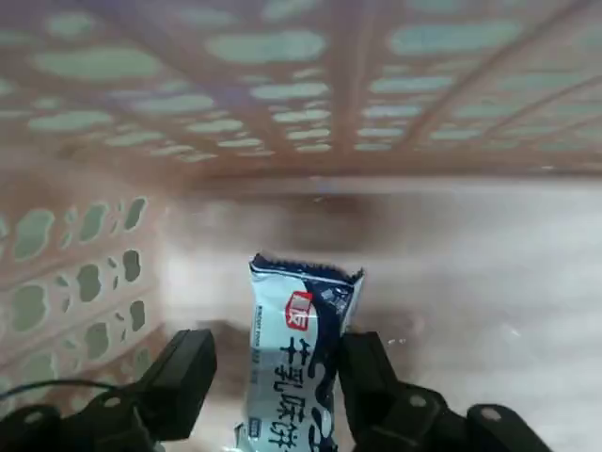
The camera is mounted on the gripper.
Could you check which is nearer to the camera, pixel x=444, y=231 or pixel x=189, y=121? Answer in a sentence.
Of pixel x=444, y=231 and pixel x=189, y=121, nearest the camera position is pixel x=189, y=121.
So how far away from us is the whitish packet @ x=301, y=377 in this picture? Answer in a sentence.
The depth of the whitish packet @ x=301, y=377 is 15.2 centimetres.
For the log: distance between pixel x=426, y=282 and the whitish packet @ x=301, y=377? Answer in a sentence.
The estimated distance from the whitish packet @ x=301, y=377 to pixel x=426, y=282 is 6.9 centimetres.
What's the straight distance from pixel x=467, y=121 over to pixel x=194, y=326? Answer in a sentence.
Between pixel x=467, y=121 and pixel x=194, y=326, the distance is 14.6 centimetres.
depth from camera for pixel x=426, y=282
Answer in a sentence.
The camera's distance to pixel x=426, y=282 comes out to 16.3 centimetres.
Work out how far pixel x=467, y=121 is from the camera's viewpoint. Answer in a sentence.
From where the picture was taken, pixel x=467, y=121 is about 9.0 centimetres away.
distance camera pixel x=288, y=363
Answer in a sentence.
Pixel x=288, y=363 sits 15.3 centimetres from the camera.
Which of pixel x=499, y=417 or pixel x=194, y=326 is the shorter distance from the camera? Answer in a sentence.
Of pixel x=499, y=417 and pixel x=194, y=326, the shallower in depth is pixel x=499, y=417.
